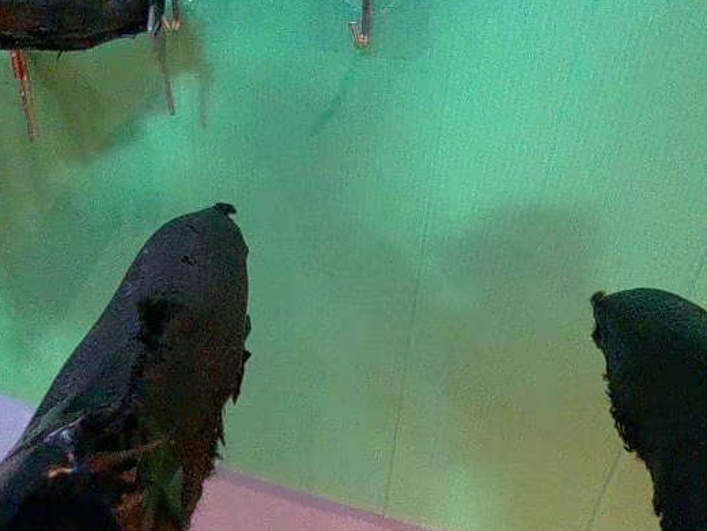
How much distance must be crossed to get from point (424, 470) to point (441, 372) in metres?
0.07

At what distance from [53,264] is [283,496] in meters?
0.21

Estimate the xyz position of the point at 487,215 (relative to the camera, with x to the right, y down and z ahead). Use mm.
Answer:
(61, -23, 248)

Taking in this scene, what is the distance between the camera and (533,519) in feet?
1.06

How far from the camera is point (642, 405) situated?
83 mm

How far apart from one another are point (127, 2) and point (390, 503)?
12.16 inches

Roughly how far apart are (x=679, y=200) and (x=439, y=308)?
0.12 meters

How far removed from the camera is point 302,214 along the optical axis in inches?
10.91

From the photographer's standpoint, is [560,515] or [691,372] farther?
[560,515]

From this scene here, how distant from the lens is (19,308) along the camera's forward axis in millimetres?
376

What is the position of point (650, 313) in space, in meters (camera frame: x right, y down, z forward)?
(0.047, 0.008, 0.085)

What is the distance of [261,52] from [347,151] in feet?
0.19

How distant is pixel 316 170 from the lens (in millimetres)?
264

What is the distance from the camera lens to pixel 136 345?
66mm

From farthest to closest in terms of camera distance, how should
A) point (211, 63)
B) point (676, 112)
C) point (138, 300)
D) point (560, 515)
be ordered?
point (560, 515) → point (211, 63) → point (676, 112) → point (138, 300)

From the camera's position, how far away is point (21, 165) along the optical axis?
12.52 inches

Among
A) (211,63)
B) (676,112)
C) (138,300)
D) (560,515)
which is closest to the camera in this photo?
(138,300)

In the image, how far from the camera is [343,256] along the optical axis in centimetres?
28.1

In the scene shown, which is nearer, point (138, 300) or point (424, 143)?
point (138, 300)

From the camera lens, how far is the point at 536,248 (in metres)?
0.25

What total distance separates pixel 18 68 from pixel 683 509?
0.33m

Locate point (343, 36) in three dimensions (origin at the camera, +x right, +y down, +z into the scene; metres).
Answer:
(-0.004, -0.098, 0.232)
